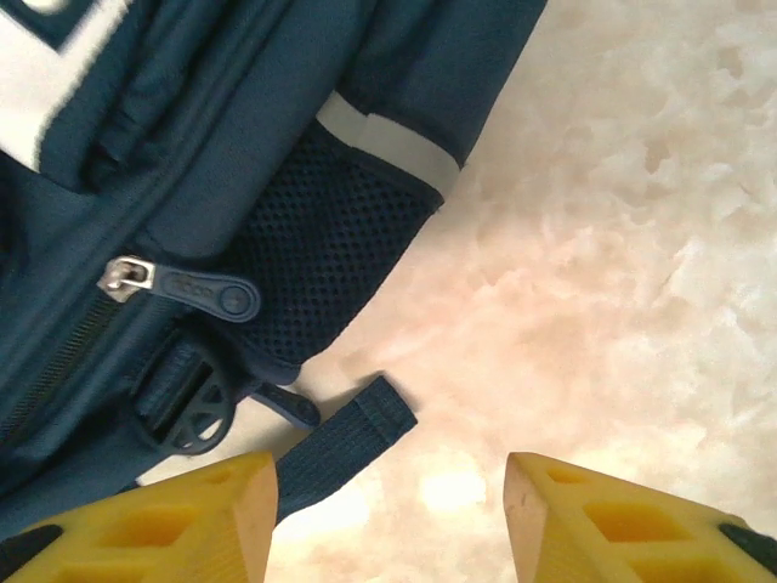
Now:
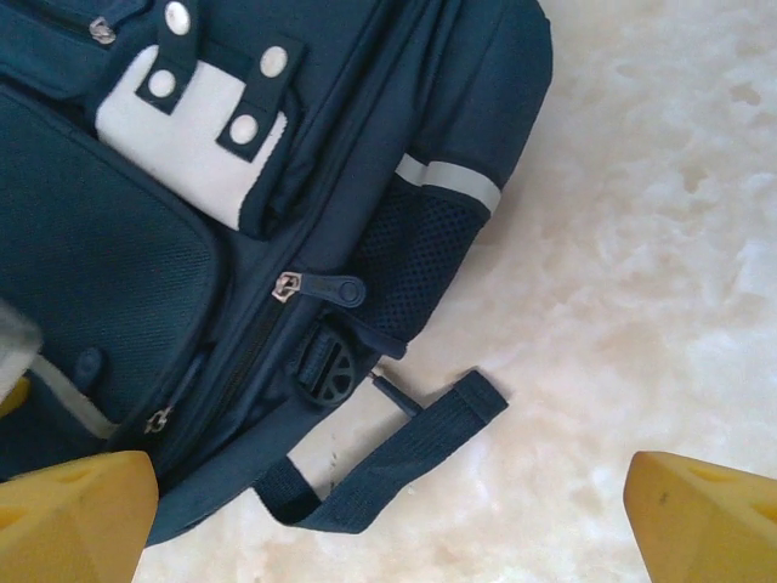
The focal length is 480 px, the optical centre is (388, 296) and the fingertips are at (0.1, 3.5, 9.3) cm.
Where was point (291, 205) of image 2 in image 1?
[137, 146]
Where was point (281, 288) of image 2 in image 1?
[116, 281]
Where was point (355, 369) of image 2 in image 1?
[228, 404]
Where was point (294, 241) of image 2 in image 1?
[141, 203]
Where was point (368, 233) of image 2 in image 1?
[261, 203]
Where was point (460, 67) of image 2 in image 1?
out of view
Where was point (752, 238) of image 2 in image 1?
[694, 237]
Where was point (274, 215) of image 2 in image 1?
[107, 158]
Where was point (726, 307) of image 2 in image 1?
[653, 309]
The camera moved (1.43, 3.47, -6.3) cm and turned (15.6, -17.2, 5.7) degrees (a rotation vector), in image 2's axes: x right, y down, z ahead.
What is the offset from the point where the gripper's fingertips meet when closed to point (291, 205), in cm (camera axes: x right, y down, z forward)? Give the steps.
Match in image 1: (137, 146)
Lens distortion: small
Corrected for the turn = (137, 146) rotated by (-15.6, 17.2, -5.7) degrees = (301, 305)
Shift in y = 305 − 205 = 100 px
Pixels from centre = 305 − 296 = 9 px
Depth = (focal length × move down − pixels from centre × move ahead) ÷ shift = (480 × 3.47 − 9 × (-6.3)) ÷ 100 = (1665.6 − (-56.7)) ÷ 100 = 1722.3 ÷ 100 = 17.2 cm
Right of the camera = (x − centre x) × depth ÷ focal length = (291 − 388) × 17.2 ÷ 480 = -3.5 cm
Down from the camera = (y − centre y) × depth ÷ focal length = (205 − 296) × 17.2 ÷ 480 = -3.3 cm
Offset = (right, down, depth) − fingertips = (-3.5, -3.3, 17.2) − (0.1, 3.5, 9.3) = (-3.6, -6.8, 7.9) cm
Between the fingers? no
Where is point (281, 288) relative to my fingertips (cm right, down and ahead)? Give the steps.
Match in image 1: (116, 281)
Lens distortion: small
Corrected for the turn = (116, 281) rotated by (-15.6, 17.2, -5.7) degrees = (284, 427)
Shift in y = 427 − 288 = 139 px
Pixels from centre = 427 − 296 = 131 px
Depth = (focal length × move down − pixels from centre × move ahead) ÷ shift = (480 × 3.47 − 131 × (-6.3)) ÷ 139 = (1665.6 − (-825.3)) ÷ 139 = 2490.9 ÷ 139 = 17.9 cm
Right of the camera = (x − centre x) × depth ÷ focal length = (281 − 388) × 17.9 ÷ 480 = -4.0 cm
Down from the camera = (y − centre y) × depth ÷ focal length = (288 − 296) × 17.9 ÷ 480 = -0.3 cm
Offset = (right, down, depth) − fingertips = (-4.0, -0.3, 17.9) − (0.1, 3.5, 9.3) = (-4.1, -3.8, 8.6) cm
Between the fingers? no
